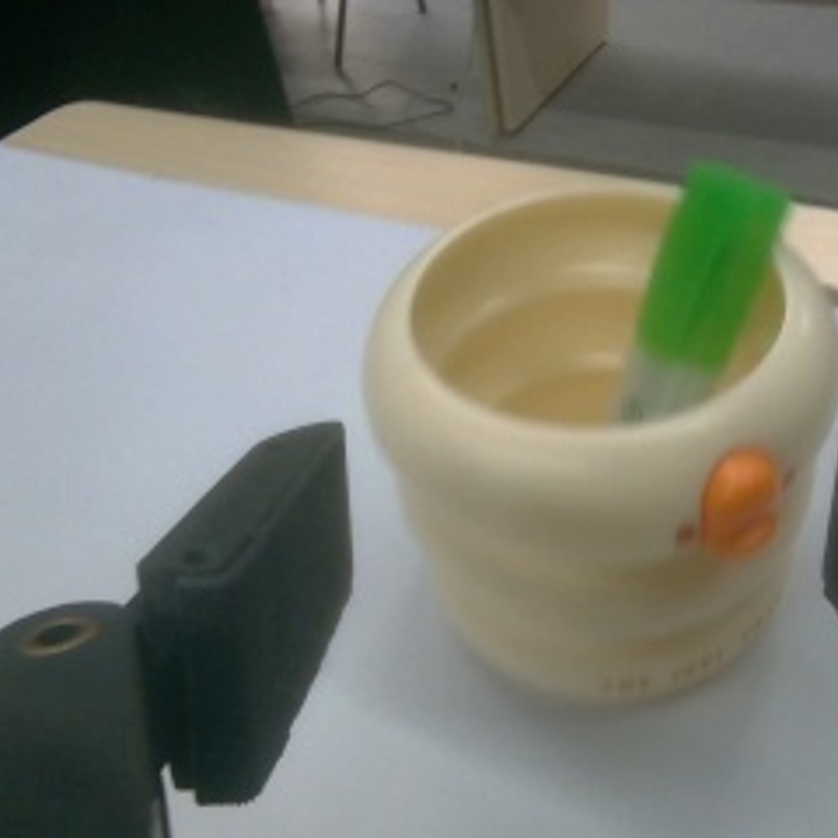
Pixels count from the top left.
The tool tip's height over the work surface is 4.4in.
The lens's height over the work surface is 8.0in.
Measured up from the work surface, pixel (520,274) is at 3.3in.
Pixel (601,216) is 3.7in above the work surface.
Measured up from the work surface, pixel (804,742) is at 0.0in.
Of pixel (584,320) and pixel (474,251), pixel (474,251) is higher.
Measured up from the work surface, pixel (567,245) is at 3.4in.
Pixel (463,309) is 3.3in above the work surface.
